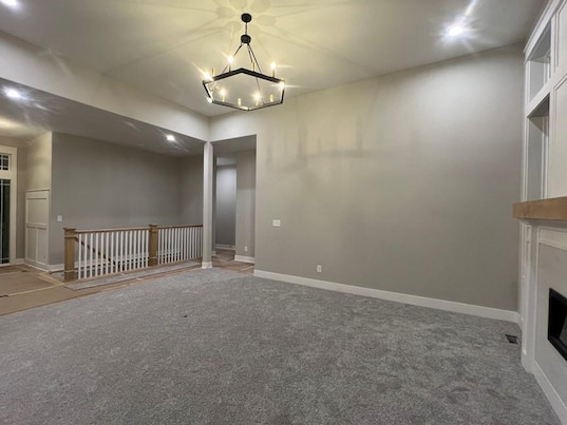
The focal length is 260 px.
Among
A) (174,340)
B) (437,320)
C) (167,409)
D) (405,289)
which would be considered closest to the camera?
(167,409)

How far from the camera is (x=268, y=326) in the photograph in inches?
118

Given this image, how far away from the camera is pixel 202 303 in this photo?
366 centimetres

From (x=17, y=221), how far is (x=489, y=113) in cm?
944

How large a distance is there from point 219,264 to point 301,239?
2610 millimetres

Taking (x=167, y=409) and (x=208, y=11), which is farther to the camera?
(x=208, y=11)

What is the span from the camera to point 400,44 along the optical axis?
3.41 metres

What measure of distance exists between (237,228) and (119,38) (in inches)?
189

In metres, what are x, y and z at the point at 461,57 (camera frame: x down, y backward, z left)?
(-2.05, -3.72, -2.33)

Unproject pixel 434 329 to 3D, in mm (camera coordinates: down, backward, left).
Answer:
(1320, -3105, -1672)

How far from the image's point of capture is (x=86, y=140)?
5.92 metres

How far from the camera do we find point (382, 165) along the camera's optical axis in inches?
165

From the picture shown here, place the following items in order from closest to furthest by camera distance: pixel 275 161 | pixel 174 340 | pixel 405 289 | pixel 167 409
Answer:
1. pixel 167 409
2. pixel 174 340
3. pixel 405 289
4. pixel 275 161

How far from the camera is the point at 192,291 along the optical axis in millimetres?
4169

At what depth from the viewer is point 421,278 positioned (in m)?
3.89

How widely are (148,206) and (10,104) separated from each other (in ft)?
12.7

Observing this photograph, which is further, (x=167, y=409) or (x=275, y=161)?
(x=275, y=161)

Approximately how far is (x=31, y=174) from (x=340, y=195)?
23.6 ft

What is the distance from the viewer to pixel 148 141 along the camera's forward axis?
617cm

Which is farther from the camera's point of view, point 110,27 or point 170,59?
point 170,59

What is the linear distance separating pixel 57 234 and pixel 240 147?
4551 millimetres

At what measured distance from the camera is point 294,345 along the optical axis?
2598 mm

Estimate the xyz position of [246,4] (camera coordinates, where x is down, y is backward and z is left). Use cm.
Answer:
(-207, -262, 38)
